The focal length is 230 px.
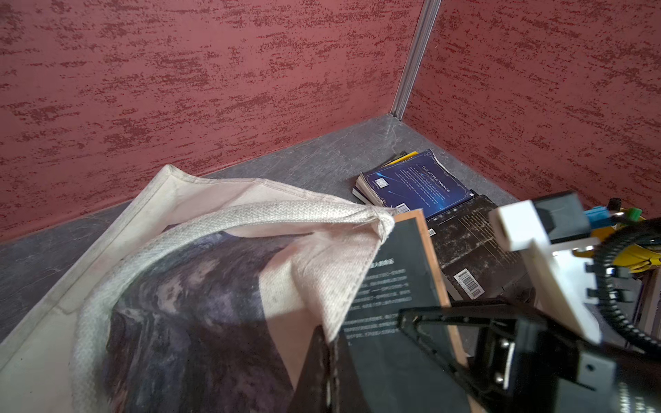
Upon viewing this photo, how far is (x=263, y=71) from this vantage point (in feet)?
1.577

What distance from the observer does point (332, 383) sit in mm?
65

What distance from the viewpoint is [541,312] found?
0.164 m

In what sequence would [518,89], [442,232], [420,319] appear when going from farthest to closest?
[518,89] → [442,232] → [420,319]

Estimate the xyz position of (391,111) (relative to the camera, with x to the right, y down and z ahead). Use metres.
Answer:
(0.233, -0.321, 0.856)

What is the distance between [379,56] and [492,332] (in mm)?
687

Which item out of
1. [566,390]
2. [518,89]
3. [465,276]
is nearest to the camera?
[566,390]

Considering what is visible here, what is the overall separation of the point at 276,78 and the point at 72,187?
0.420m

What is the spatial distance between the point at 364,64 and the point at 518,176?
1.689 ft

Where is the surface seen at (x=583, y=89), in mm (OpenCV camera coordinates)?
(539, -227, 489)

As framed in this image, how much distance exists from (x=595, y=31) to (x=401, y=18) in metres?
0.398

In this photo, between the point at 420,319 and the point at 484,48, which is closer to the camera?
the point at 420,319

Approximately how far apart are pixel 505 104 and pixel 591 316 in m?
0.644

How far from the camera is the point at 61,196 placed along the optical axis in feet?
1.333

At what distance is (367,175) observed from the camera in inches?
19.36

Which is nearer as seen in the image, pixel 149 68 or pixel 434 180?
pixel 149 68

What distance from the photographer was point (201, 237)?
0.484ft

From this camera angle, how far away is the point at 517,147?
2.027ft

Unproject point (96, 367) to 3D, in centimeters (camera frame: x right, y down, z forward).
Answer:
(-15.0, 9.9, 15.0)

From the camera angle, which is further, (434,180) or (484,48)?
(484,48)

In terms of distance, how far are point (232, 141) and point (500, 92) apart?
27.11 inches

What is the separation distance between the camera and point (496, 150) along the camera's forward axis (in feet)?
2.169

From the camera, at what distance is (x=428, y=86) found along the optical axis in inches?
29.48
